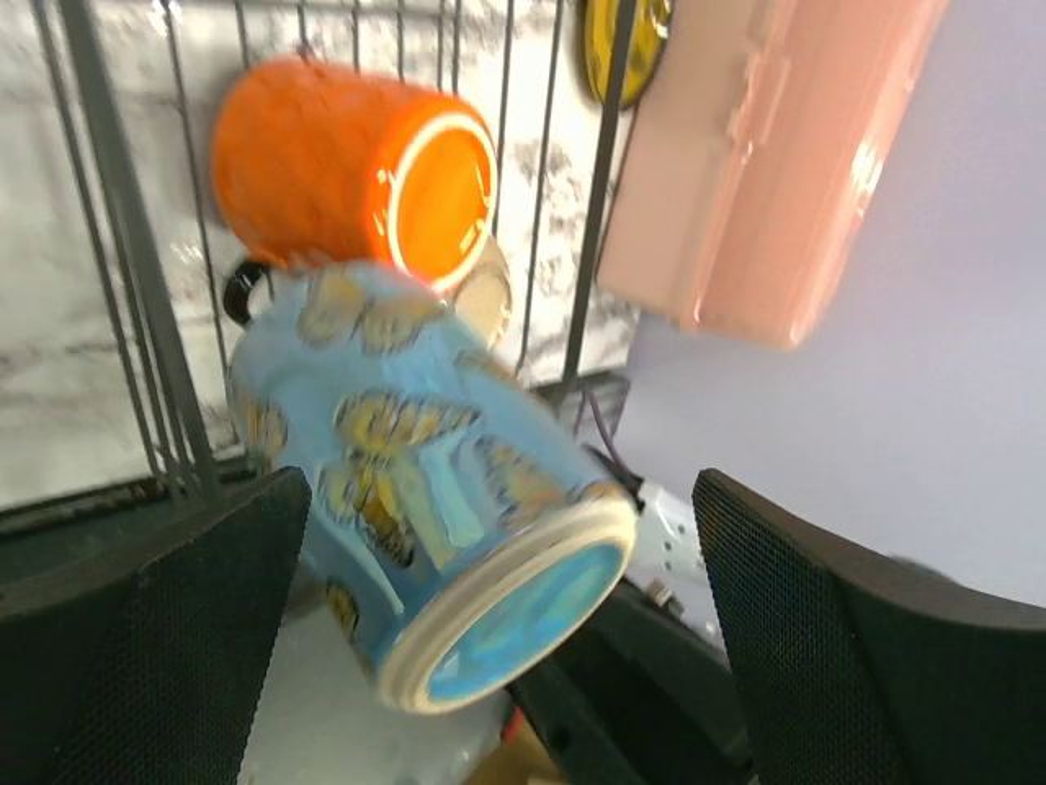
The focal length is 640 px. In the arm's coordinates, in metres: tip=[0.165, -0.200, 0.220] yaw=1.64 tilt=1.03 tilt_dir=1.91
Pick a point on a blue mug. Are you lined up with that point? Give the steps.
Blue mug: at (443, 524)
Going straight down, the gripper lands at: (400, 436)
Offset right in the image ≈ -0.013 m, after correcting for the viewing angle (in raw pixels, the point is right of the landing spot)
Offset up in the image ≈ -0.007 m
Image right, in the arm's axes = (cos(yaw), sin(yaw)) = (cos(1.64), sin(1.64)) = (-0.069, 0.998)
Image up, in the arm's axes = (-sin(yaw), cos(yaw)) = (-0.998, -0.069)
Move = offset right * image right + offset up * image up = -0.013 * (-0.069, 0.998) + (-0.007) * (-0.998, -0.069) = (0.008, -0.012) m
New position = tip + move = (0.165, -0.200) + (0.008, -0.012) = (0.173, -0.212) m
Distance to move = sqrt(0.008^2 + (-0.012)^2) = 0.014 m
Lined up (within 0.02 m)? 0.014 < 0.02, so yes
